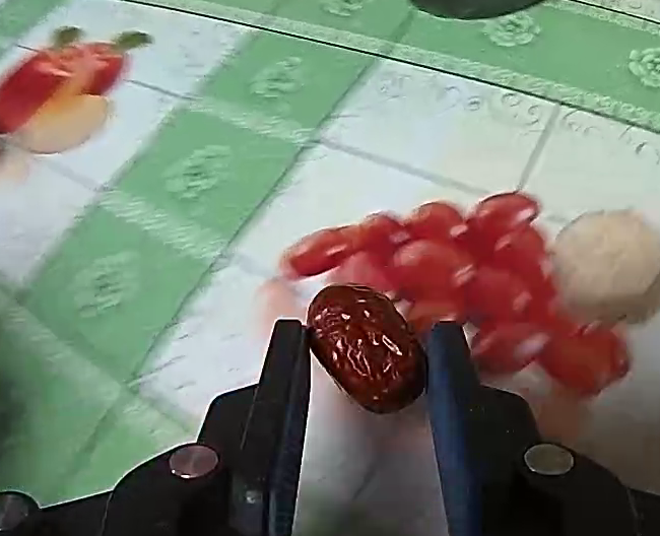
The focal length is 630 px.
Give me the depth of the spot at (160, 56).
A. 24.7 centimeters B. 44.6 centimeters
A.

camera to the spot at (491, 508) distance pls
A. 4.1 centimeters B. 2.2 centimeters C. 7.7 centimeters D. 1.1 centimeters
C.

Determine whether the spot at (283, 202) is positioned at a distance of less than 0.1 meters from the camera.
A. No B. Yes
A.

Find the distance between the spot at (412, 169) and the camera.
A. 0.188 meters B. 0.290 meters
A.

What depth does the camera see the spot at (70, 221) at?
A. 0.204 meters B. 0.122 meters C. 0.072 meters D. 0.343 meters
A.

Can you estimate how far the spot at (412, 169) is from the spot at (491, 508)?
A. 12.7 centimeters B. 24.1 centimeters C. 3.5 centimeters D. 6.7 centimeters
A.

